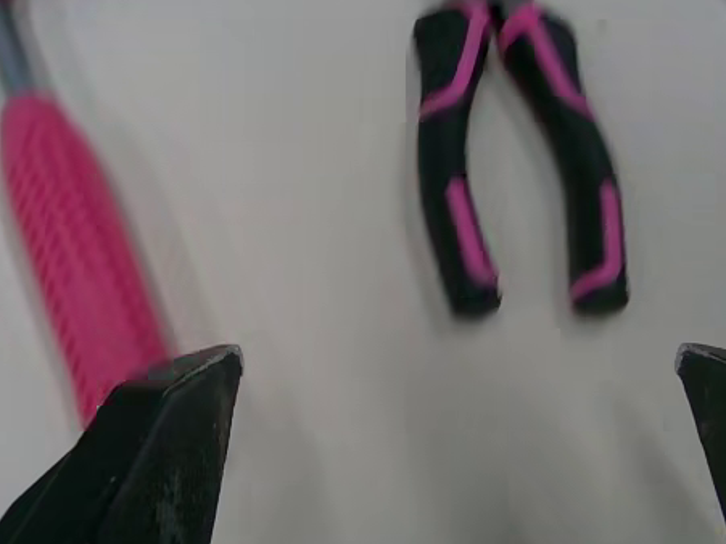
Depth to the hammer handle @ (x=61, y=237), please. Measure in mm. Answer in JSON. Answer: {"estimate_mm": 146}
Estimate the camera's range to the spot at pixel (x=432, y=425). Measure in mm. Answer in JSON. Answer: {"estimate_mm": 140}
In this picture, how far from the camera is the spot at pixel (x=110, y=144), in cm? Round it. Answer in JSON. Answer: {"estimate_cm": 17}
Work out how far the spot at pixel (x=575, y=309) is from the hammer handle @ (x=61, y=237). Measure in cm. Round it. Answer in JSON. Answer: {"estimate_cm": 12}
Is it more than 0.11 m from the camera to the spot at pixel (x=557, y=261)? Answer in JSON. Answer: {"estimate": true}
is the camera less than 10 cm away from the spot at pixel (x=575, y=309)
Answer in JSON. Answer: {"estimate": false}
